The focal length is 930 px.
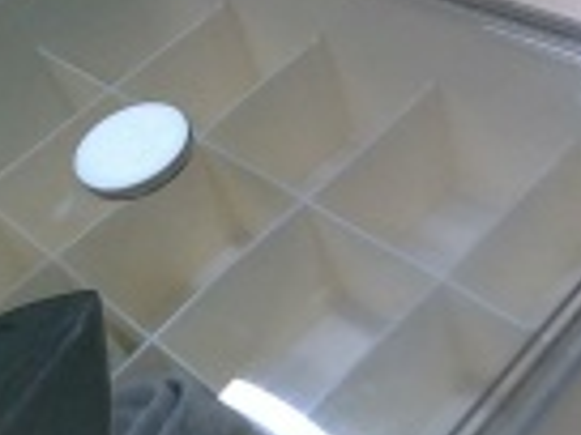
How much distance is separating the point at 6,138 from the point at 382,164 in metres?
0.176

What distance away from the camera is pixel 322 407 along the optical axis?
0.236 metres

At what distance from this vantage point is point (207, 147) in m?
0.321

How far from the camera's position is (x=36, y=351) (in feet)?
0.283

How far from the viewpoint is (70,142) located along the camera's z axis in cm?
36.0

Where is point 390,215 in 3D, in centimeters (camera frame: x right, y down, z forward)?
(3.5, 0.0, 31.6)

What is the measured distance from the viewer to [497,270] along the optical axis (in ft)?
0.887

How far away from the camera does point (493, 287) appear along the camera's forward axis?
0.272 metres

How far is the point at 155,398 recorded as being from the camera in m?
0.229

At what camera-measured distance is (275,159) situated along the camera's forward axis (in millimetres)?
350

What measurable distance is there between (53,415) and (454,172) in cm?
25.8

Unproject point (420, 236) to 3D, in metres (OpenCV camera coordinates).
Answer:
(0.046, 0.007, 0.323)

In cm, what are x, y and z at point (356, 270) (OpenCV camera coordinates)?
(2.2, 1.7, 29.1)

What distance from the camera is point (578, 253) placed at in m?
0.295

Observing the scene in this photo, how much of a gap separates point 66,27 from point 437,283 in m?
0.225
